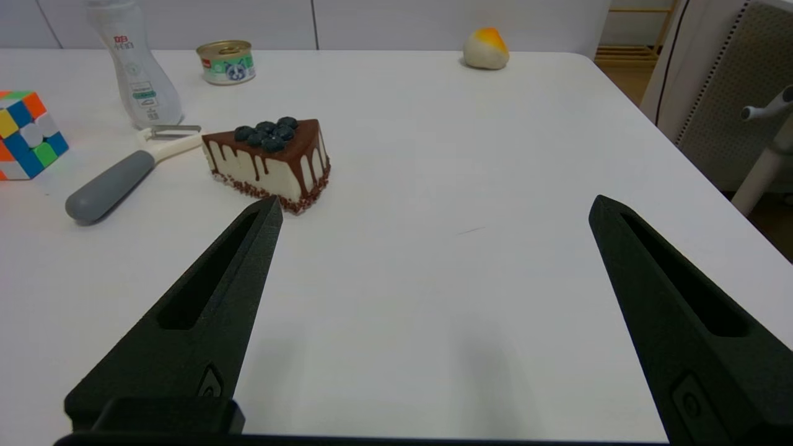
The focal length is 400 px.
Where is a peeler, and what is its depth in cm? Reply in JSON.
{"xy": [120, 178], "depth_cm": 33.4}
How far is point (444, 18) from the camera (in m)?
0.61
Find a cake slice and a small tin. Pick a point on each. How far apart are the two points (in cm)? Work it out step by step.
Cake slice: pixel (273, 161), depth: about 29.4 cm
Small tin: pixel (226, 61), depth: about 51.8 cm
Difference across the image: about 21.2 cm
Depth difference = 51.8 - 29.4 = 22.4 cm
Straight-line distance = sqrt(difference across the image^2 + depth difference^2) = sqrt(21.2^2 + 22.4^2) = 30.8 cm
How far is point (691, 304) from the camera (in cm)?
9.4
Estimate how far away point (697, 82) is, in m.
1.06
